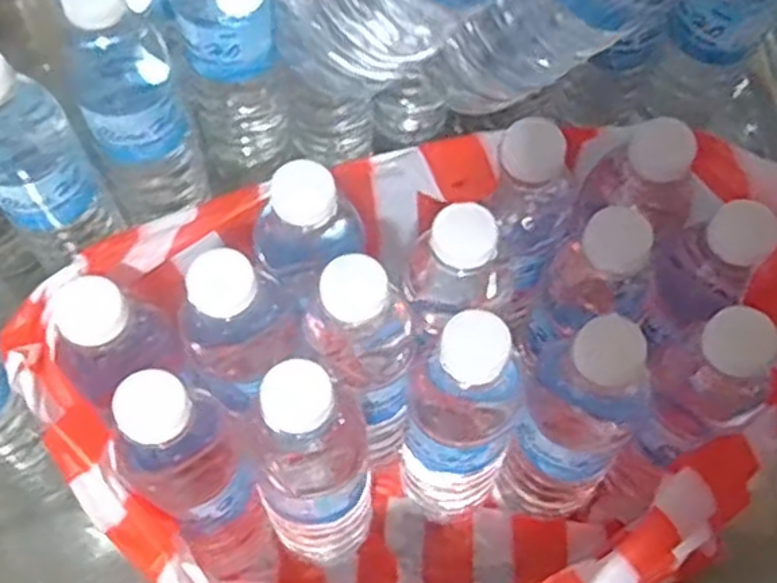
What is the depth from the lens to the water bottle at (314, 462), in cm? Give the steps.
Edges: (308, 359), (318, 564)
True size across the view ≈ 11.1 cm
Size in pixels = √((318 − 308)² + (564 − 359)²) = 205 px
Focal length ≈ 840 px
Depth = focal length × true size / size in pixels = 840 × 11.1 / 205 = 45.5 cm
